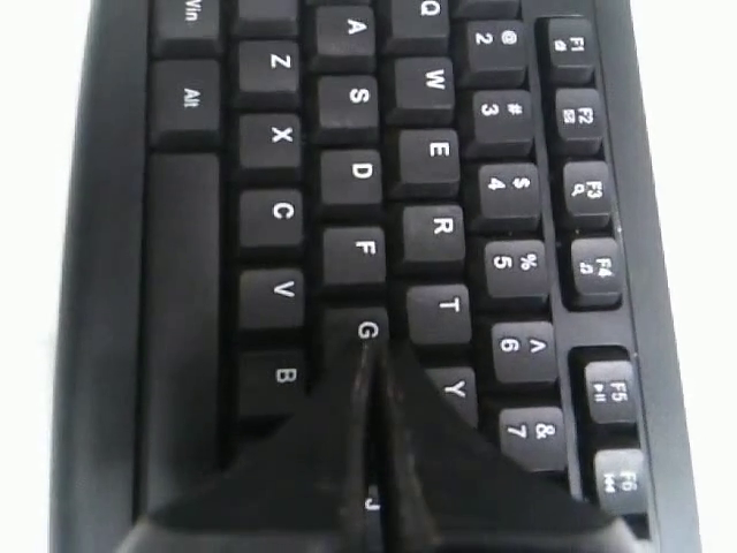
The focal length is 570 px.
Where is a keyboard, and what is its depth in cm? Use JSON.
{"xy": [308, 177], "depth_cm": 13.7}
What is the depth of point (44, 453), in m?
0.138
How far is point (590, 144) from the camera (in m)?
0.141
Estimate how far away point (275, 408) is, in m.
0.125
